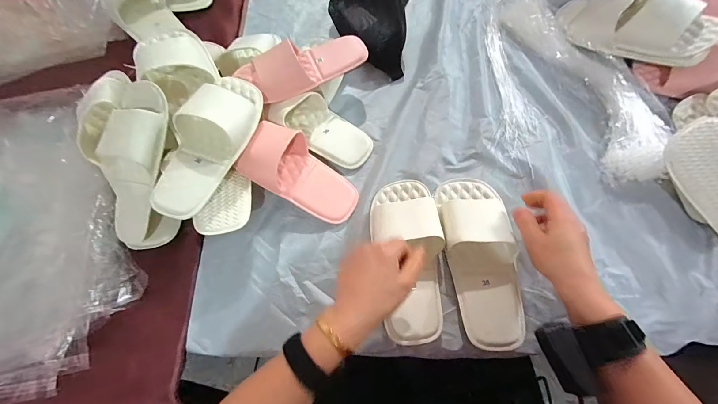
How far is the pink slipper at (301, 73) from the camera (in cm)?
51.8
